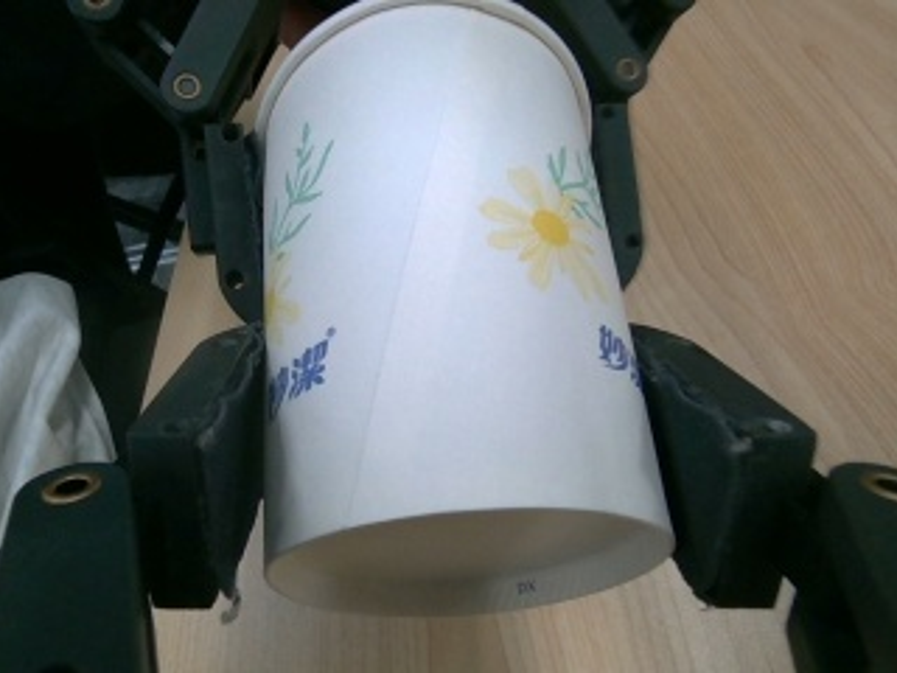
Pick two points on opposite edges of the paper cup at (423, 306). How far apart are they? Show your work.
Real size ≈ 4.7 cm
Edges: (268, 310), (621, 303)
Size in the image = √((621 - 268)² + (310 - 303)²) = 353 px
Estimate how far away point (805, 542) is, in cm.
6.3
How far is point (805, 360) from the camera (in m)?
0.213
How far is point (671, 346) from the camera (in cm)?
8.1
